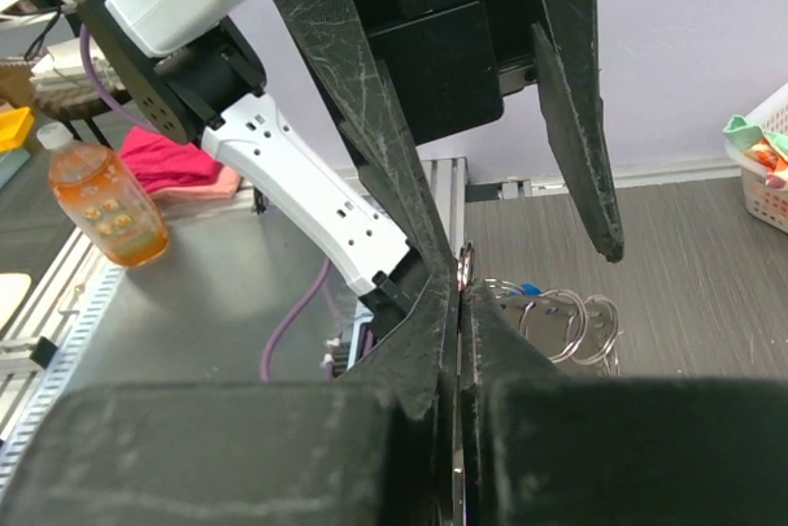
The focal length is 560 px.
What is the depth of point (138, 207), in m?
0.720
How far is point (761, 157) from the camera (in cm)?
57.7
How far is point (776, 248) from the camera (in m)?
0.641
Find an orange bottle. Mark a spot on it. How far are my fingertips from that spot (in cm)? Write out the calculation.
Where the fingertips would meet: at (460, 289), depth: about 14.9 cm
Orange bottle: at (101, 198), depth: about 67.6 cm
Ahead = object depth - fingertip depth = 67.6 - 14.9 = 52.7 cm
Right of the fingertips: about -44.6 cm
Down from the fingertips: about -4.6 cm
Straight-line distance = sqrt(ahead^2 + right^2 + down^2) = sqrt(52.7^2 + (-44.6)^2 + (-4.6)^2) = 69.2 cm
